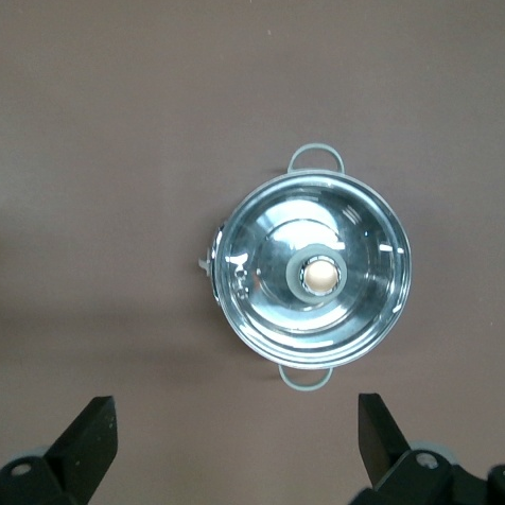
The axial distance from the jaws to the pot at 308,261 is 0.285 m.
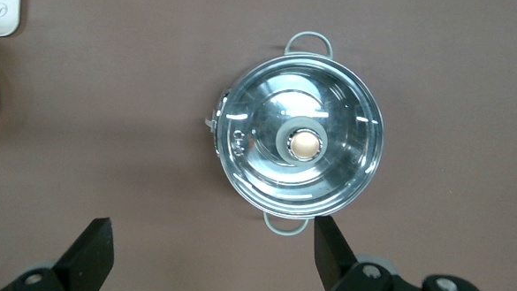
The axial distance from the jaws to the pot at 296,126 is 0.291 m.
